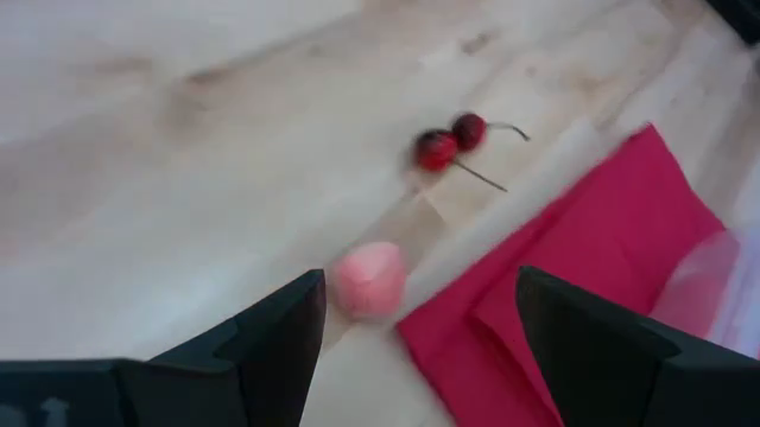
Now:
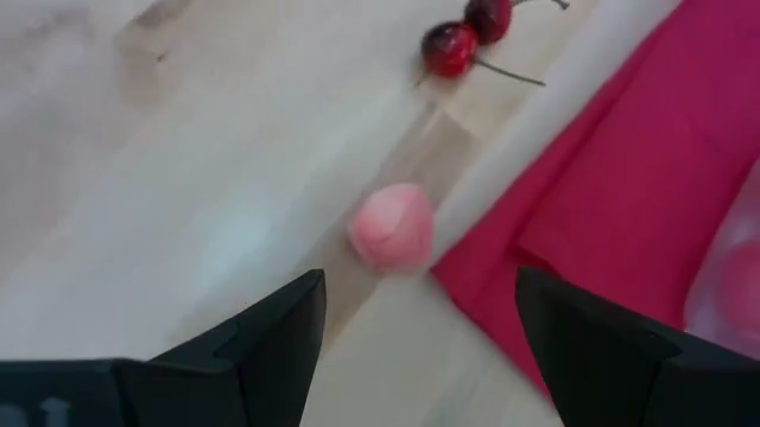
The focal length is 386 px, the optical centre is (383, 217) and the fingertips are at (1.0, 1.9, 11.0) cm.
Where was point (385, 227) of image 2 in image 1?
[368, 273]
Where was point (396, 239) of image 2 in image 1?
[375, 285]
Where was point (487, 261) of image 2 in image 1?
[447, 323]
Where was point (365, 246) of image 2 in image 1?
[347, 287]
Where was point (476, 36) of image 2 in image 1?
[458, 144]
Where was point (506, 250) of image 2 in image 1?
[464, 317]
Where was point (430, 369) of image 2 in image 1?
[382, 417]
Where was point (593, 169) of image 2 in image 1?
[539, 262]
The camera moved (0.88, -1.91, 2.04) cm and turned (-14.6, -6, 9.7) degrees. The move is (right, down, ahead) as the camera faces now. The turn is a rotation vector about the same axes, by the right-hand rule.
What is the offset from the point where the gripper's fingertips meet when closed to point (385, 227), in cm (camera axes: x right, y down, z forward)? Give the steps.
In image 1: (368, 273)
Lens distortion: small
Without the rotation = (368, 273) rotated by (14.6, 6, -9.7) degrees = (410, 173)
Parallax in y = 173 - 227 = -54 px
Pixels from centre = 173 - 217 = -44 px
Depth = (focal length * move down - pixels from centre * move ahead) / parallax = (386 * (-1.91) - (-44) * 2.04) / (-54) = (-737.26 - (-89.76)) / (-54) = -647.5 / (-54) = 12.0 cm
Right of the camera = (x - centre x) * depth / focal length = (385 - 383) * 12.0 / 386 = 0.1 cm
Down from the camera = (y - centre y) * depth / focal length = (227 - 217) * 12.0 / 386 = 0.3 cm
From the fingertips = (right, down, depth) - fingertips = (0.1, 0.3, 12.0) - (1.0, 1.9, 11.0) = (-0.9, -1.6, 1.0) cm
Would the fingertips close on that exact spot? no
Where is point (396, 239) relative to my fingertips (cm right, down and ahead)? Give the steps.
In image 1: (375, 285)
Lens distortion: small
Without the rotation = (375, 285) rotated by (14.6, 6, -9.7) degrees = (419, 183)
Parallax in y = 183 - 239 = -56 px
Pixels from centre = 183 - 217 = -34 px
Depth = (focal length * move down - pixels from centre * move ahead) / parallax = (386 * (-1.91) - (-34) * 2.04) / (-56) = (-737.26 - (-69.36)) / (-56) = -667.9 / (-56) = 11.9 cm
Right of the camera = (x - centre x) * depth / focal length = (396 - 383) * 11.9 / 386 = 0.4 cm
Down from the camera = (y - centre y) * depth / focal length = (239 - 217) * 11.9 / 386 = 0.7 cm
From the fingertips = (right, down, depth) - fingertips = (0.4, 0.7, 11.9) - (1.0, 1.9, 11.0) = (-0.6, -1.2, 0.9) cm
Would the fingertips close on that exact spot? maybe
